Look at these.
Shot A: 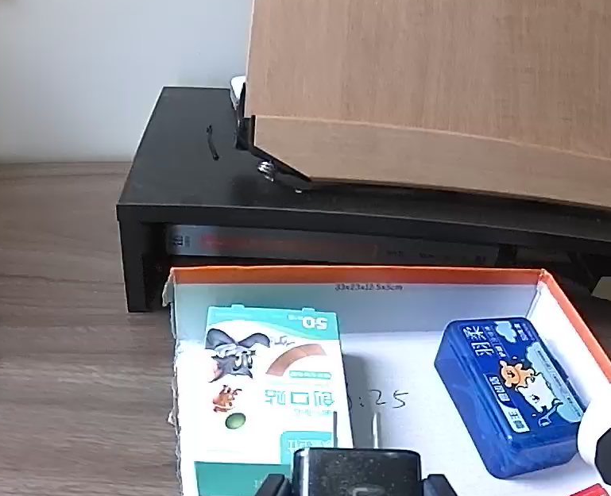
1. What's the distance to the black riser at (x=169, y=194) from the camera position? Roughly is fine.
324 mm.
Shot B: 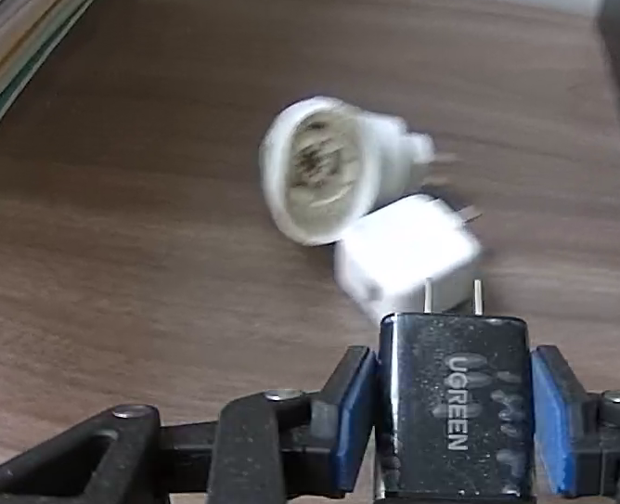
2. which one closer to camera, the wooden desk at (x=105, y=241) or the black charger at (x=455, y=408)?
The black charger.
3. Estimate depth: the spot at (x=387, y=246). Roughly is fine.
252 mm.
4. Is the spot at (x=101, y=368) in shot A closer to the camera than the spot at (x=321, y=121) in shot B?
No.
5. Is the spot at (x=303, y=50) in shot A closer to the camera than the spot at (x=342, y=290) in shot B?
No.
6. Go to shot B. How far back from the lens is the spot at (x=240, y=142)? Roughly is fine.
339 mm.
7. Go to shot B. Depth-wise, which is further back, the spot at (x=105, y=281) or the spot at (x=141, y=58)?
The spot at (x=141, y=58).
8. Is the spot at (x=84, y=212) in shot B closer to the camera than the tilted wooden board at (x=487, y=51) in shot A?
Yes.
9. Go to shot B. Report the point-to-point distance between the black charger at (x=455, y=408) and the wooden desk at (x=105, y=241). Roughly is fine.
200 mm.
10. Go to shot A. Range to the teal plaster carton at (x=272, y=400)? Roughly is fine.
263 mm.
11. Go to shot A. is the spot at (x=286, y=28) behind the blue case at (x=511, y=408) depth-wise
Yes.
